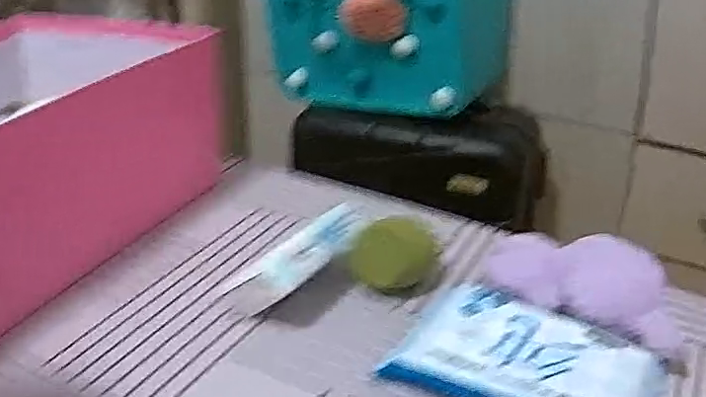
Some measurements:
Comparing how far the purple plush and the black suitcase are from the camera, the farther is the black suitcase.
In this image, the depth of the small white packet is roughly 362 millimetres.
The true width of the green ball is 44 millimetres.
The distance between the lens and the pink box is 395 millimetres.
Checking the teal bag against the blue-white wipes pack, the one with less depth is the blue-white wipes pack.
